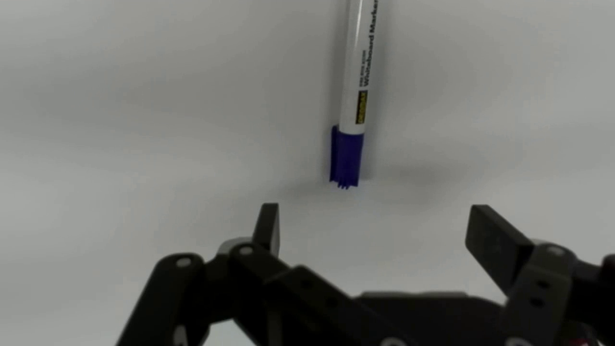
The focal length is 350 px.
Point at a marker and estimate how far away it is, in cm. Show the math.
Pixel: (349, 130)
Edge pixels: (342, 92), (368, 95)
Apparent size = √((368 - 342)² + (95 - 92)²) = 26 px
Real size ≈ 1.5 cm
Distance = focal length · real size / apparent size = 350 · 1.5 / 26 = 20.2 cm
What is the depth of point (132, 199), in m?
0.244
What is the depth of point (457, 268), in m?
0.275
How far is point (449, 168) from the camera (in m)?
0.235
